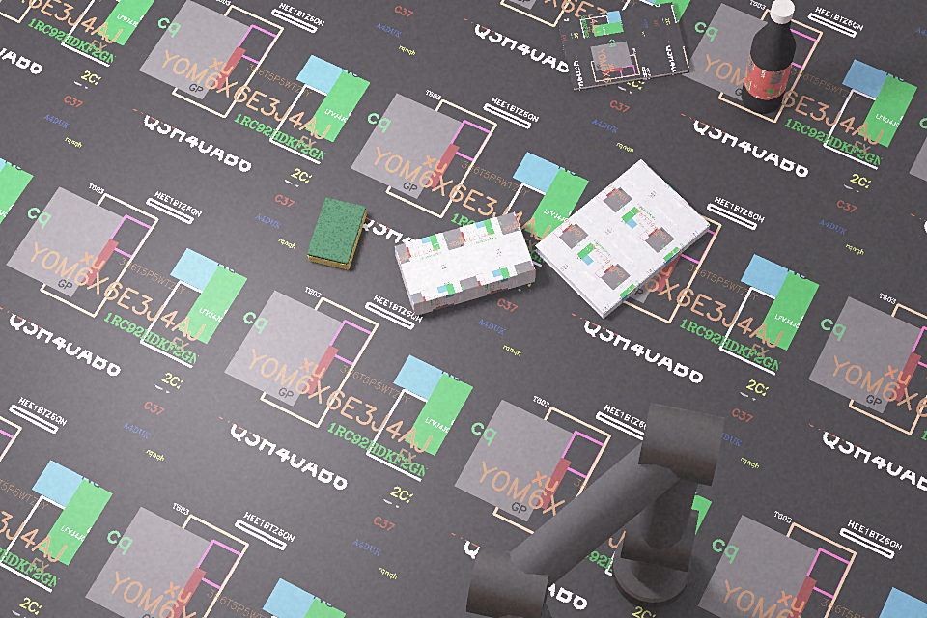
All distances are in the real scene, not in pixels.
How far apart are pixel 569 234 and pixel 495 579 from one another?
2.304 feet

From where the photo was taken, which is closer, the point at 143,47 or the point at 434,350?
the point at 434,350

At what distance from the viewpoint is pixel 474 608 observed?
2162 mm

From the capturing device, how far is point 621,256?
269.7 centimetres

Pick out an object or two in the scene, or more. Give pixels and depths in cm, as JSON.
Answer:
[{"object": "sponge", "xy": [336, 233], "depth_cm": 271.1}]

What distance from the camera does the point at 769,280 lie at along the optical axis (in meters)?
2.696

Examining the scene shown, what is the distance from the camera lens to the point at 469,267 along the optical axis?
2669 mm

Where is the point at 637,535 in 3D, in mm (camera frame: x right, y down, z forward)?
(210, 272, 2352)

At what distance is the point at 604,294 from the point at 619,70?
36.1 centimetres

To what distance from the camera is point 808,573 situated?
252.5 cm

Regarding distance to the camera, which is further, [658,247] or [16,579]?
[658,247]

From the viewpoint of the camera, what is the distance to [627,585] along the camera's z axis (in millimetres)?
2486

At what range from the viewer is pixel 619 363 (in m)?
2.649

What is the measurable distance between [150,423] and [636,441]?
0.652 m

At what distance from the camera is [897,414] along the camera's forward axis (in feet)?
8.570

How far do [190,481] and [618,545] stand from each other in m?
0.571

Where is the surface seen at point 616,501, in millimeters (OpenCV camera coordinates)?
(167, 210, 2132)
